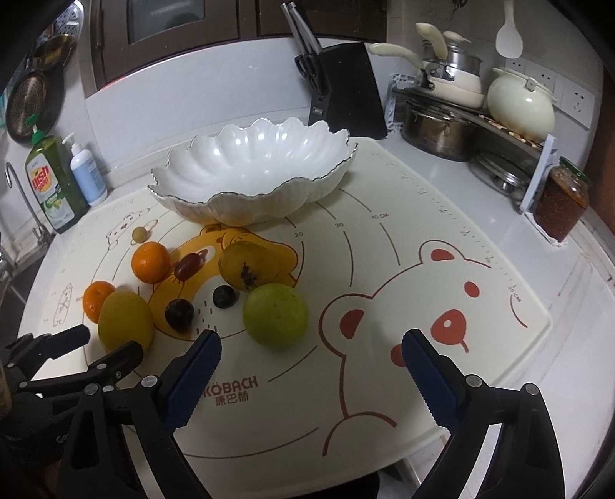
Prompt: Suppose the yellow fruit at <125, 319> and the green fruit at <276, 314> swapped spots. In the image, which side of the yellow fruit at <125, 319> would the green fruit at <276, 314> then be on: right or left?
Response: left

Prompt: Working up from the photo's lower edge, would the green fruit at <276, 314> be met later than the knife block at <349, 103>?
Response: no

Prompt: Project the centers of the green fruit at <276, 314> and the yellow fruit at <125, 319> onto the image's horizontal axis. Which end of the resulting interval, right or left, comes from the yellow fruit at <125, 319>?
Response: left

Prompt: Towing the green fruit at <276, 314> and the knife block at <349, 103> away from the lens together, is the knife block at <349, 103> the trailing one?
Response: no

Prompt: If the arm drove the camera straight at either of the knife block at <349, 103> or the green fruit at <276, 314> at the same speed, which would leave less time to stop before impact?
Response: the green fruit

